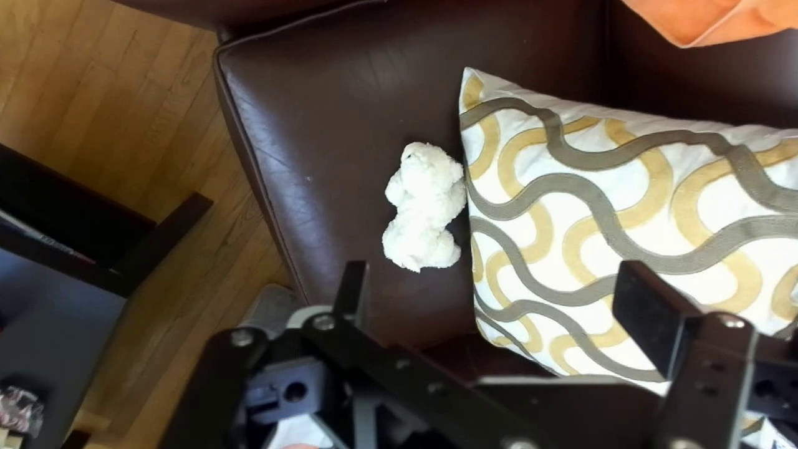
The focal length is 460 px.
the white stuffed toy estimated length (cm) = 16
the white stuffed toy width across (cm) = 9
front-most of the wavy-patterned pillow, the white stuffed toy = wavy-patterned pillow
